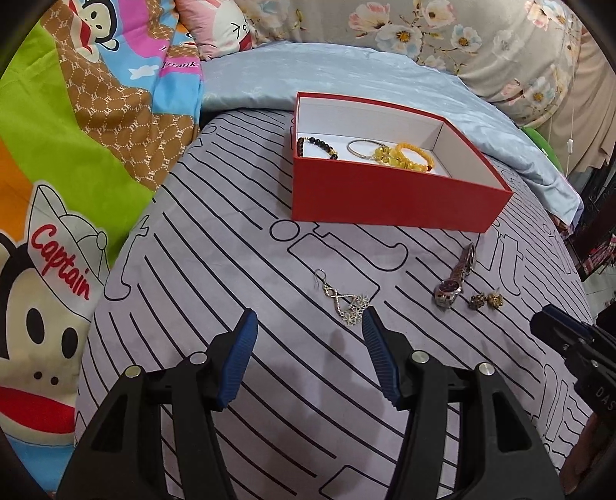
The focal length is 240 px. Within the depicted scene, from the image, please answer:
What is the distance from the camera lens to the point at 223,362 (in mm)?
74

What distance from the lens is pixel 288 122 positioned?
329 millimetres

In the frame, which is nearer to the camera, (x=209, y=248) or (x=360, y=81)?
(x=209, y=248)

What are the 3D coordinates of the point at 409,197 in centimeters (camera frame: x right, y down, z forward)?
(8.6, -4.5, 18.4)

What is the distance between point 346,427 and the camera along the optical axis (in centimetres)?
11.6

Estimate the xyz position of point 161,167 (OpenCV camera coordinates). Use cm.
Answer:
(-22.4, -12.6, 29.7)

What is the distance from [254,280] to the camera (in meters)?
0.170

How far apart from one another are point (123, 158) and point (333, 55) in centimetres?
82.2

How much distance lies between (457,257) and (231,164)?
26.5cm

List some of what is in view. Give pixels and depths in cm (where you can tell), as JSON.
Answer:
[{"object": "cartoon monkey blanket", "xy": [77, 135]}, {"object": "silver flower earring", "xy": [346, 302], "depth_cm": 16.9}, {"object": "black bead bracelet", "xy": [318, 143]}, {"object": "light blue quilt", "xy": [346, 76], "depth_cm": 45.3}, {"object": "metal watch", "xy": [456, 275], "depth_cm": 18.4}, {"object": "red box", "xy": [389, 197], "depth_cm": 18.6}]

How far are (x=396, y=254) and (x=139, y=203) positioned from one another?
11.66 inches

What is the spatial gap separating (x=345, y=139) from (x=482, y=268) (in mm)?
246

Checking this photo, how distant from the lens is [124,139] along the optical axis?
244 mm

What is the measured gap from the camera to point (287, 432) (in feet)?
0.371

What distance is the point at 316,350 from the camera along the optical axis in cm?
14.6

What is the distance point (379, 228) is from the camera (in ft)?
0.698

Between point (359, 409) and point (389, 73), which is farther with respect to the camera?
point (389, 73)

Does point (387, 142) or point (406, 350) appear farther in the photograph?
point (387, 142)
